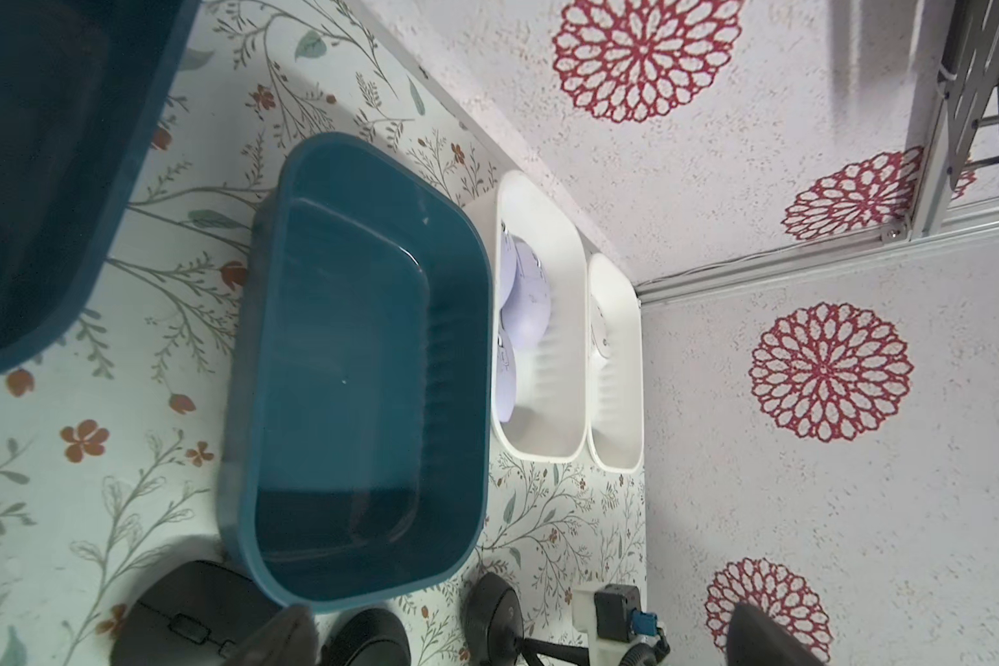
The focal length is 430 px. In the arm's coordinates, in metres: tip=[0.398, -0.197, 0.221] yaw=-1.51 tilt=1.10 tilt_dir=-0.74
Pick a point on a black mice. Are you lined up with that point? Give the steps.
Black mice: at (205, 608)
Spot straight below the gripper: (528, 624)
Gap right in the picture ≈ 0.010 m, after correcting for the viewing angle (in raw pixels, the point is left of the landing spot)
Gap up in the picture ≈ -0.030 m, after correcting for the viewing angle (in raw pixels, the point is above the landing spot)
Picture right, in the arm's axes = (cos(yaw), sin(yaw)) = (cos(-1.51), sin(-1.51)) = (0.061, -0.998)
Picture up, in the arm's axes = (-sin(yaw), cos(yaw)) = (0.998, 0.061)
Move = gap right × picture right + gap up × picture up = 0.010 × (0.061, -0.998) + (-0.030) × (0.998, 0.061) = (-0.029, -0.012) m
Target = tip + move = (0.398, -0.197) + (-0.029, -0.012) = (0.369, -0.209) m
Distance to move = √((-0.029)² + (-0.012)²) = 0.031 m
Lined up (within 0.02 m)? 0.031 ≥ 0.02, so no
